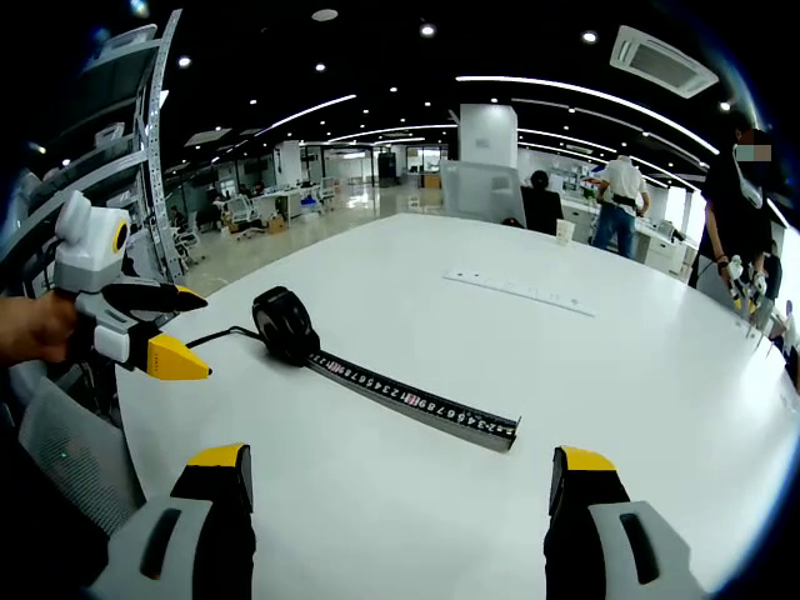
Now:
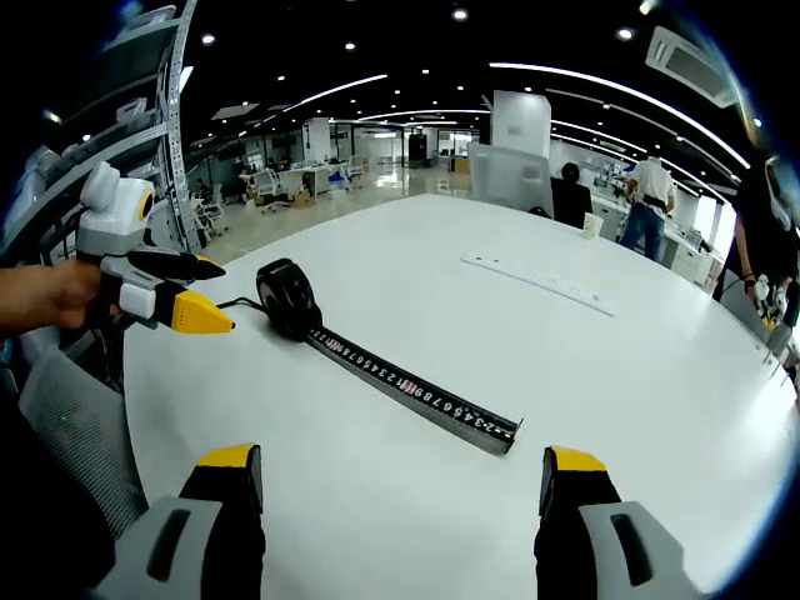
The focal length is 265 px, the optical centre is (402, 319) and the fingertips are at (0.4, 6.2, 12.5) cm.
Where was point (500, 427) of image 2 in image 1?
[501, 426]
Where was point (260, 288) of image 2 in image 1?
[257, 316]
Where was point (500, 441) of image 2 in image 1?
[503, 439]
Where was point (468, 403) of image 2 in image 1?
[469, 408]
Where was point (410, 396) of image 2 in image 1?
[415, 408]
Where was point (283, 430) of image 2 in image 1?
[283, 451]
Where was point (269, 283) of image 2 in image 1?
[267, 311]
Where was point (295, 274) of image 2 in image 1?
[293, 301]
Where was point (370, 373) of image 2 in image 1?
[373, 390]
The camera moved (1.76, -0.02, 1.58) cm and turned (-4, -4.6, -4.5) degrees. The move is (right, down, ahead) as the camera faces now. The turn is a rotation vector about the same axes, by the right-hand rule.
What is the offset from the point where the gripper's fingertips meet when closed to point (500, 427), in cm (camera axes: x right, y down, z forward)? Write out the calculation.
Match in image 1: (501, 426)
Lens distortion: significant, but it mostly cancels in the depth
Corrected for the turn = (501, 426) rotated by (4, 4.6, 4.5) degrees = (515, 416)
Shift in x = 515 - 500 = 15 px
Pixels from centre = 515 - 402 = 113 px
Depth = (focal length * move right - pixels from centre * move ahead) / shift = (265 * 1.76 - 113 * 1.58) / 15 = (466.4 - 178.54) / 15 = 287.86 / 15 = 19.2 cm
Right of the camera ≈ 7.9 cm
Down from the camera ≈ 8.7 cm
From the fingertips = (right, down, depth) - fingertips = (7.9, 8.7, 19.2) - (0.4, 6.2, 12.5) = (7.5, 2.5, 6.7) cm
Is that point where the fingertips would close? no
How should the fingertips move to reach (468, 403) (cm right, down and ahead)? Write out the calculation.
Match in image 1: (469, 408)
Lens distortion: small
Corrected for the turn = (469, 408) rotated by (4, 4.6, 4.5) degrees = (484, 395)
Shift in x = 484 - 468 = 16 px
Pixels from centre = 484 - 402 = 82 px
Depth = (focal length * move right - pixels from centre * move ahead) / shift = (265 * 1.76 - 82 * 1.58) / 16 = (466.4 - 129.56) / 16 = 336.84 / 16 = 21.1 cm
Right of the camera ≈ 5.5 cm
Down from the camera ≈ 7.0 cm
From the fingertips = (right, down, depth) - fingertips = (5.5, 7.0, 21.1) - (0.4, 6.2, 12.5) = (5.1, 0.8, 8.6) cm
Is that point where the fingertips would close? no
